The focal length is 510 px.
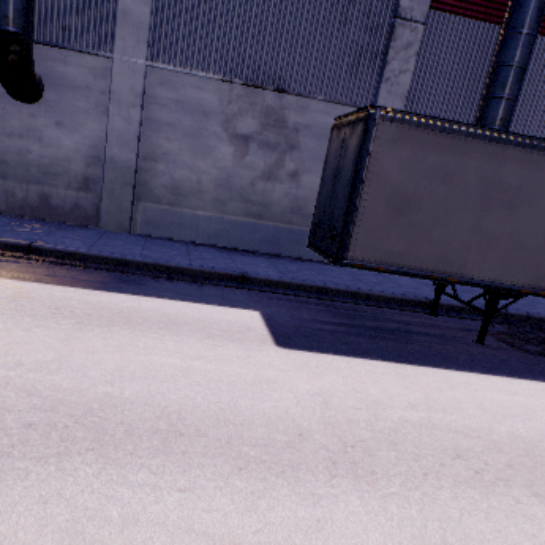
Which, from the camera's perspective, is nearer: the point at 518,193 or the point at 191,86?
the point at 518,193

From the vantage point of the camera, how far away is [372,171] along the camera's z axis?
9732mm

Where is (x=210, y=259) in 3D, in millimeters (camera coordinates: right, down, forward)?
(-1729, -263, 13851)

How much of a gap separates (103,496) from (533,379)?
7.93 m

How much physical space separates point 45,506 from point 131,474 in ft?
2.50

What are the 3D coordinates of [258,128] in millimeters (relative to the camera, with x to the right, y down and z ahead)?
(-529, -4328, 16506)

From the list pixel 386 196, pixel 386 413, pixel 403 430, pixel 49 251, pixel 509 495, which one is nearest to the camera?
pixel 509 495

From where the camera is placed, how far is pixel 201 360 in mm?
6858

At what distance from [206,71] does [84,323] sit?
10.7m

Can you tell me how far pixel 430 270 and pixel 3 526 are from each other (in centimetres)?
886

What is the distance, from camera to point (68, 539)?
3.07 meters

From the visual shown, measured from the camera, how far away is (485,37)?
57.1 feet

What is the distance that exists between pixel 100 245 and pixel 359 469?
10106 mm

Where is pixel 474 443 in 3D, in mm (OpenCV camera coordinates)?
(2344, 2027, 5907)

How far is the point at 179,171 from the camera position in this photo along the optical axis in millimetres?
16254

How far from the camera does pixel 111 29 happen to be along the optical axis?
597 inches

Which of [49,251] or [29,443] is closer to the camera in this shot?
[29,443]

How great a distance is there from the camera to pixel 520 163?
10.2 metres

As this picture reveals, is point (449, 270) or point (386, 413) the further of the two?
point (449, 270)

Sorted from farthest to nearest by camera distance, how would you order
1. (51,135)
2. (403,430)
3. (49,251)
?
(51,135) → (49,251) → (403,430)

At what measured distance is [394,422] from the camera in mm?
6046

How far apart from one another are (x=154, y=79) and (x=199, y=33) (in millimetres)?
1841

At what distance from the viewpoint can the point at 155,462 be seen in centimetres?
419
